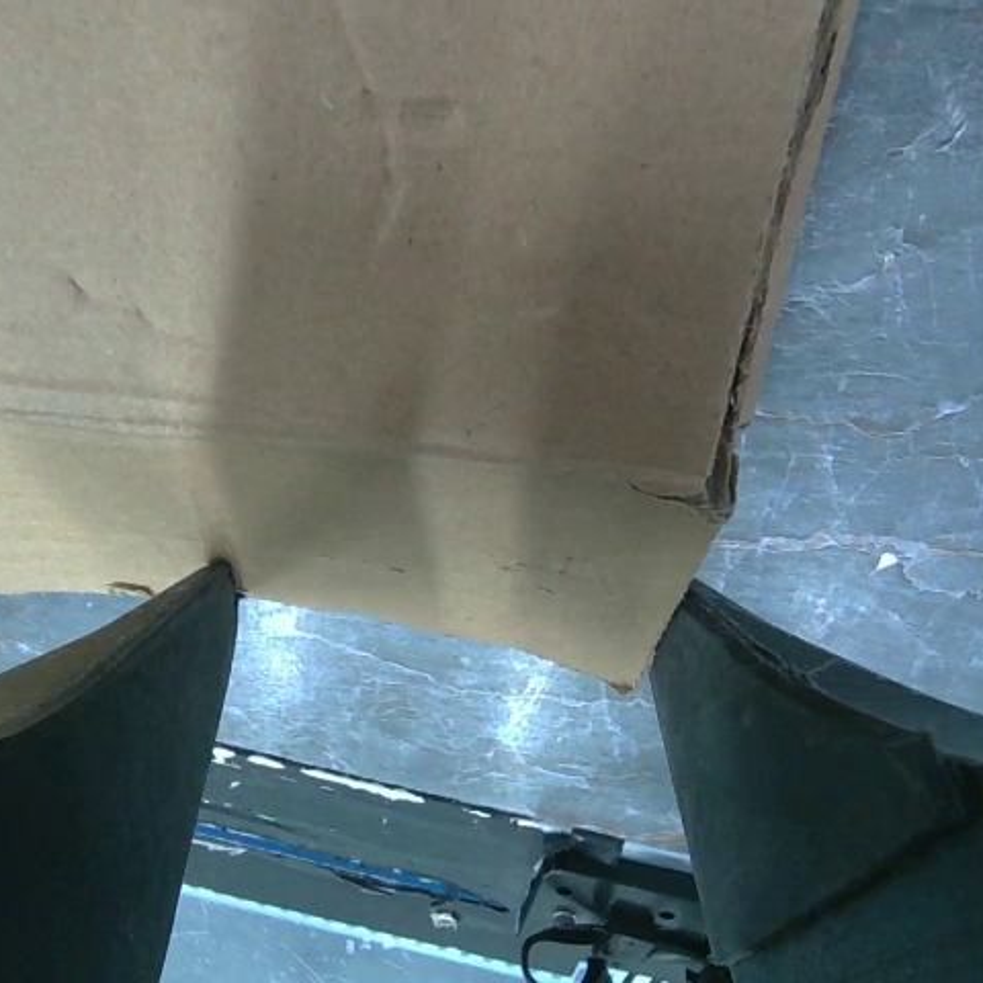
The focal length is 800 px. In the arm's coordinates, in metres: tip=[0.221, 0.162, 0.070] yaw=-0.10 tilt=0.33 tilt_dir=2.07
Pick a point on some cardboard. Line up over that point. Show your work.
Cardboard: pixel (373, 302)
Where the gripper would land: (434, 584)
Offset right in the picture ≈ -0.006 m
Offset up in the picture ≈ 0.059 m
Picture right, in the arm's axes = (cos(yaw), sin(yaw)) = (cos(-0.10), sin(-0.10)) = (0.995, -0.100)
Picture up, in the arm's axes = (-sin(yaw), cos(yaw)) = (0.100, 0.995)
Move = offset right · picture right + offset up · picture up = -0.006 · (0.995, -0.100) + 0.059 · (0.100, 0.995) = (0.000, 0.059) m
Goal = tip + move = (0.221, 0.162) + (0.000, 0.059) = (0.221, 0.221) m
Distance to move = √(0.000² + 0.059²) = 0.059 m
Lined up before the move (within 0.02 m)? 0.059 ≥ 0.02, so no
